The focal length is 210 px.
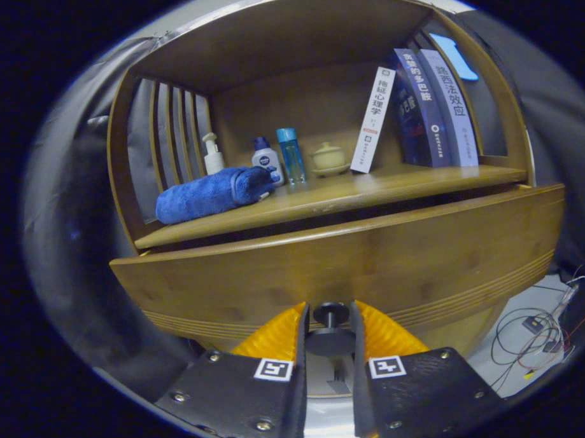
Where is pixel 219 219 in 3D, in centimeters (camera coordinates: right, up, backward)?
(-8.2, 0.0, -22.3)

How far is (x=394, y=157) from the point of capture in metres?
0.446

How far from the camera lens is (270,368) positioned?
0.060 meters

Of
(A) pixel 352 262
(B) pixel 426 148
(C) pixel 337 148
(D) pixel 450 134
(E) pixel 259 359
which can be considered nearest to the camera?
(E) pixel 259 359

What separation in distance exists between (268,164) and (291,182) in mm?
69

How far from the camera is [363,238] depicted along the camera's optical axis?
13.3cm

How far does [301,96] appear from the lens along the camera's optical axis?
45.3cm

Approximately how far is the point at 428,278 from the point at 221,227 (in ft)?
0.629

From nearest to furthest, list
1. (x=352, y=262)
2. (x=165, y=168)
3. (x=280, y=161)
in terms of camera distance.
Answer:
(x=352, y=262) → (x=165, y=168) → (x=280, y=161)

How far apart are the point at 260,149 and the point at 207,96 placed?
0.970ft

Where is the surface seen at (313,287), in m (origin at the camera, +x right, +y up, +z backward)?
(0.014, -0.059, -0.148)

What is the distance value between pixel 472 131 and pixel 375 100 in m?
0.175

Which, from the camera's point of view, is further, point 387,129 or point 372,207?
point 387,129

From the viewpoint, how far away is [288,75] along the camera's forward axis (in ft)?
1.438

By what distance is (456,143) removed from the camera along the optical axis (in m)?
0.210

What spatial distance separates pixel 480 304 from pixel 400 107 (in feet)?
1.339

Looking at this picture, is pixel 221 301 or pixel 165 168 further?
pixel 165 168

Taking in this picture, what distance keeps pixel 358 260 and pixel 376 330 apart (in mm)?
59

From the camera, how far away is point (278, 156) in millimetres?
453

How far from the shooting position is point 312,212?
0.172m

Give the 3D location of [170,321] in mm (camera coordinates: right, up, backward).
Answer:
(-169, -146, -205)

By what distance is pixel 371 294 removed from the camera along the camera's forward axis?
142mm

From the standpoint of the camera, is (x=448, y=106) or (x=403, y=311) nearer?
(x=403, y=311)
